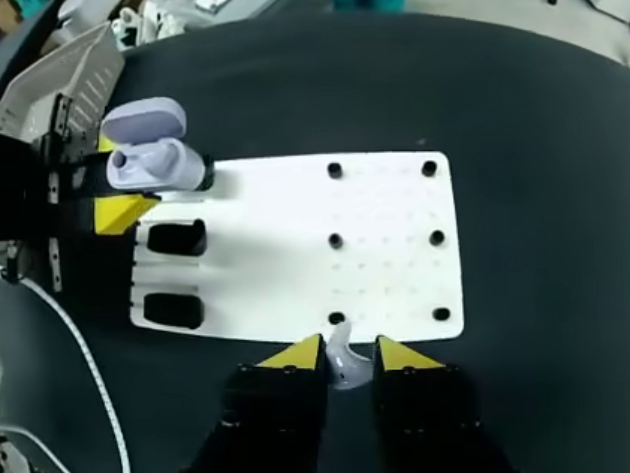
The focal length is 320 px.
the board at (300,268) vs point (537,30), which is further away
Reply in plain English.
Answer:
The farther one is point (537,30).
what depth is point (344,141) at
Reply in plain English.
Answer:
I'd say 282 mm.
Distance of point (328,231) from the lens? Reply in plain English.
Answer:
The camera is 256 mm from point (328,231).
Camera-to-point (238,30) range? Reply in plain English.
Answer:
Estimated at 346 mm.
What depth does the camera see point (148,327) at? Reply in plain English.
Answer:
Somewhere near 261 mm.
